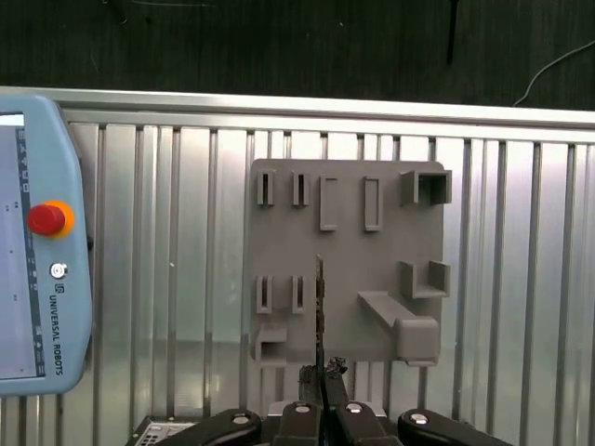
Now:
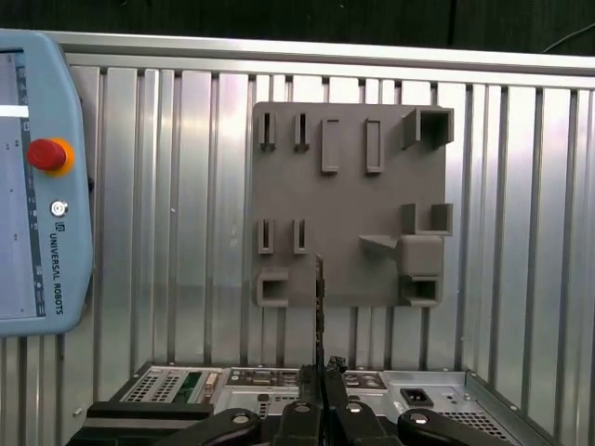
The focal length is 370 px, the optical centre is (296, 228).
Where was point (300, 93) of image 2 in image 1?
[299, 147]
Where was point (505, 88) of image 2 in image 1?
[503, 142]
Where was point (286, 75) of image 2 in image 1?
[285, 131]
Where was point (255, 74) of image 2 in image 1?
[253, 130]
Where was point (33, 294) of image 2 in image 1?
[33, 354]
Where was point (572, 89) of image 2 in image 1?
[569, 143]
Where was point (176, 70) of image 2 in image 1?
[174, 126]
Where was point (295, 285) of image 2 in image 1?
[293, 343]
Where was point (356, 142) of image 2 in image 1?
[354, 199]
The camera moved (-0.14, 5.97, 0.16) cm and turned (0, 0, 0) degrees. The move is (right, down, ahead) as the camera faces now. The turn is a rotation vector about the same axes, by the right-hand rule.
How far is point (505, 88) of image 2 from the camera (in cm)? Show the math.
In image 1: (503, 142)
Lens distortion: small
Without the rotation = (503, 142) rotated by (0, 0, 0) degrees = (503, 142)
Shift in y = 142 − 88 = 54 px
Pixels from centre = 142 − 228 = -86 px
Depth = (focal length × move down − pixels from centre × move ahead) / shift = (370 × 5.97 − (-86) × 0.16) / 54 = (2208.9 − (-13.76)) / 54 = 2222.66 / 54 = 41.2 cm
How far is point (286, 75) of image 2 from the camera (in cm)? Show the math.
In image 1: (285, 131)
Lens distortion: small
Without the rotation = (285, 131) rotated by (0, 0, 0) degrees = (285, 131)
Shift in y = 131 − 75 = 56 px
Pixels from centre = 131 − 228 = -97 px
Depth = (focal length × move down − pixels from centre × move ahead) / shift = (370 × 5.97 − (-97) × 0.16) / 56 = (2208.9 − (-15.52)) / 56 = 2224.42 / 56 = 39.7 cm
